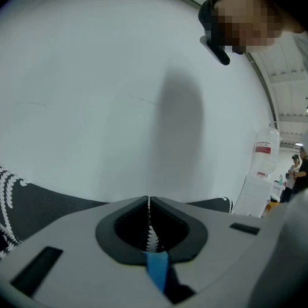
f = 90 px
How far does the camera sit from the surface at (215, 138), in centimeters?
41.0 cm
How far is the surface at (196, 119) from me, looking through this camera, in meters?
0.352 m
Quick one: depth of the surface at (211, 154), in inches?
16.2 in
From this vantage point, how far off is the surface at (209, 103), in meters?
0.369 m
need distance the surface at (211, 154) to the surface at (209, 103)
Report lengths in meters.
0.248 m
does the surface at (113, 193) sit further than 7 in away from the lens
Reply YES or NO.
YES
